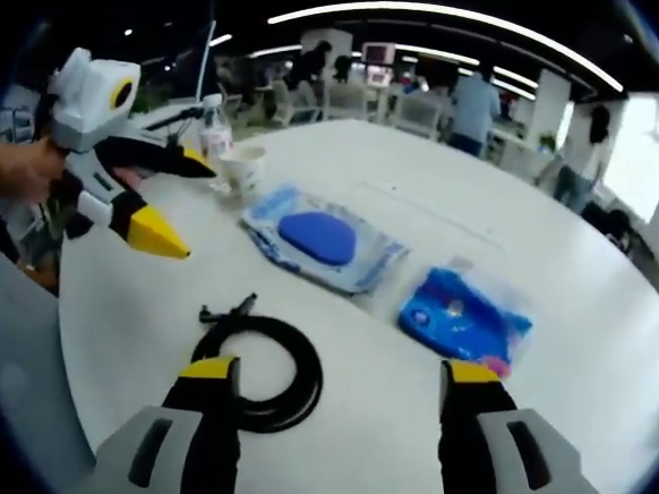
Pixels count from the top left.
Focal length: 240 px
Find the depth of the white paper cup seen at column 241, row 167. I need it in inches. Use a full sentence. In camera coordinates, the white paper cup seen at column 241, row 167 has a depth of 12.3 in.
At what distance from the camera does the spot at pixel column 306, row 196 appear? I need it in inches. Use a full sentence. The camera is separated from the spot at pixel column 306, row 196 by 14.3 in.
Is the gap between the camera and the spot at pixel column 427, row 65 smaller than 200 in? Yep.
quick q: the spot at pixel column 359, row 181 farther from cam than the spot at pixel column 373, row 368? Yep.
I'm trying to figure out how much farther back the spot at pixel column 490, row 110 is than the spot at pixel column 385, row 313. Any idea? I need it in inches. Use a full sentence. The difference in camera distance, the spot at pixel column 490, row 110 minus the spot at pixel column 385, row 313, is 58.3 in.
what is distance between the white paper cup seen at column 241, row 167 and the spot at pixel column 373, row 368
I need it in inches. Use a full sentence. The estimated distance from the spot at pixel column 373, row 368 to the white paper cup seen at column 241, row 167 is 11.9 in.
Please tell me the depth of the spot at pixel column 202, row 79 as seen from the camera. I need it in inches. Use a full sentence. From the viewpoint of this photo, the spot at pixel column 202, row 79 is 17.2 in away.
